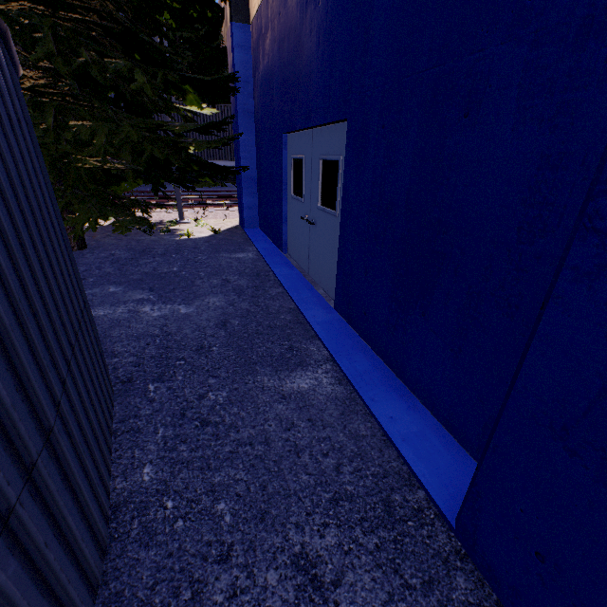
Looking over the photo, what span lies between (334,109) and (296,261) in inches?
126

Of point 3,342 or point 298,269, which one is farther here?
point 298,269

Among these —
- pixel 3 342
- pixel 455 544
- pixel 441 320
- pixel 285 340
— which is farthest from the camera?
pixel 285 340

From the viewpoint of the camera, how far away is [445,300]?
2.43 meters

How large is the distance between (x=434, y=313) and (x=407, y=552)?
1.66 meters

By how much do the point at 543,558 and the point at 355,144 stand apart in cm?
367

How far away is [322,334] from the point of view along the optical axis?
397cm

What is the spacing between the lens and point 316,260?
543 centimetres

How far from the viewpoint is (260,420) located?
271 cm

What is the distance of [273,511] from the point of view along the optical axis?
79.4 inches

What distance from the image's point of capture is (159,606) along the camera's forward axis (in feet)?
5.19

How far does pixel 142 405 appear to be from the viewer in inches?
112

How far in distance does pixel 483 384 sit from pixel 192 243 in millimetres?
7581

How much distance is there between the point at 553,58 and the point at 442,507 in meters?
2.66

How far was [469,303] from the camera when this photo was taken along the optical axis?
2213 millimetres

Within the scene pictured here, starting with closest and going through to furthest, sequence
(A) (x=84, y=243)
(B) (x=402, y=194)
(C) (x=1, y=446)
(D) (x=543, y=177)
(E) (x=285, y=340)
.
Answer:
(C) (x=1, y=446), (D) (x=543, y=177), (B) (x=402, y=194), (E) (x=285, y=340), (A) (x=84, y=243)

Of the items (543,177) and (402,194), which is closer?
(543,177)

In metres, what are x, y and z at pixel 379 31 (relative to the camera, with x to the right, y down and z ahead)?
(0.71, -2.52, 2.81)

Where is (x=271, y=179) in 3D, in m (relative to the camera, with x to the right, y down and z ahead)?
(-0.77, -3.02, 7.40)

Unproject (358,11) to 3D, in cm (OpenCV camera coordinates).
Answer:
(56, -298, 311)

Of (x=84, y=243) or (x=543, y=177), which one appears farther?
(x=84, y=243)

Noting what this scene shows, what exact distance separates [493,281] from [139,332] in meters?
3.98

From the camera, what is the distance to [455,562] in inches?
70.1
